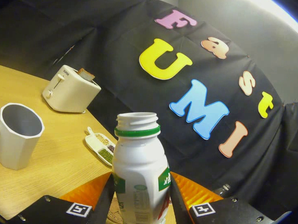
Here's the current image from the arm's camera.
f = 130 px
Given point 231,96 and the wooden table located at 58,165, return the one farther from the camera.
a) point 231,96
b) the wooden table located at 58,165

a

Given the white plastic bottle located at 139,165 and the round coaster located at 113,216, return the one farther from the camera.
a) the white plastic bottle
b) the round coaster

b

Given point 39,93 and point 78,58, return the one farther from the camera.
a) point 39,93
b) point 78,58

b

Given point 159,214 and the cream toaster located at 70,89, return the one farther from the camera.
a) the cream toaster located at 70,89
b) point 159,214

a

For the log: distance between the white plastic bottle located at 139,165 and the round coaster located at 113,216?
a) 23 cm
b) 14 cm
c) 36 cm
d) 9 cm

a

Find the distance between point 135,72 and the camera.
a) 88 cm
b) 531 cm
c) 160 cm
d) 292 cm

a

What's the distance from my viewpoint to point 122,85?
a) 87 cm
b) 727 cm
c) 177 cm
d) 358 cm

a

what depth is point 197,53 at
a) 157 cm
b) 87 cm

b

